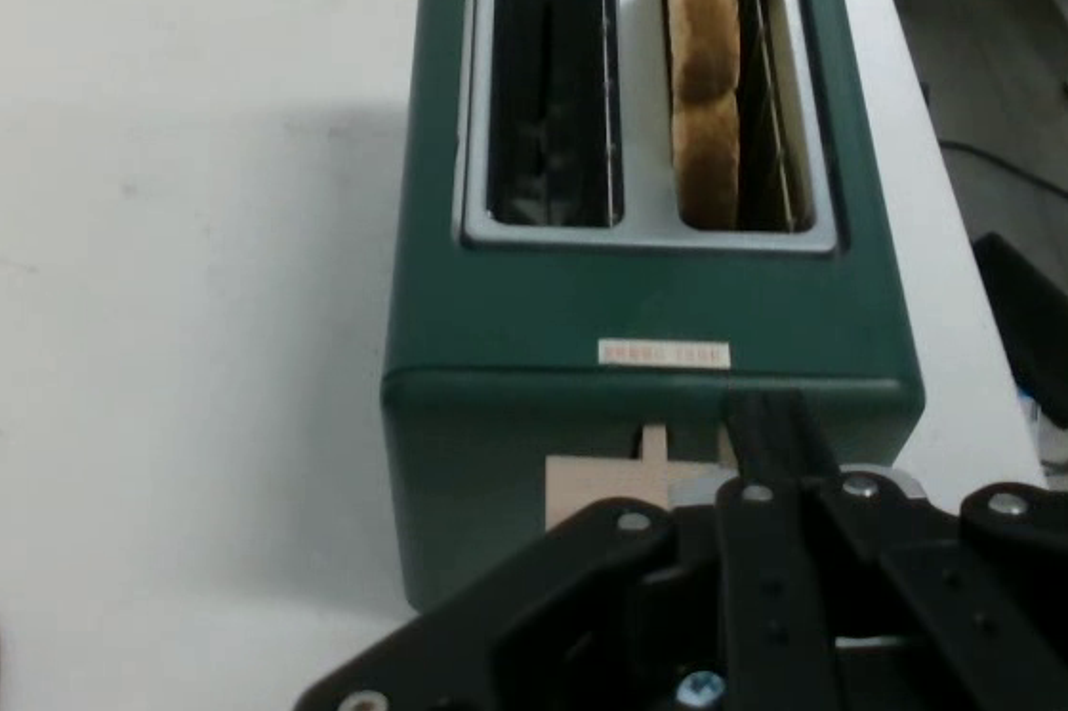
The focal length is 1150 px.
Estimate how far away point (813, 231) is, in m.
0.292
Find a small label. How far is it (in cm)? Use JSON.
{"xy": [616, 353], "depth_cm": 26.9}
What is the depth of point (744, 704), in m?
0.101
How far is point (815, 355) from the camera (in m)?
0.272
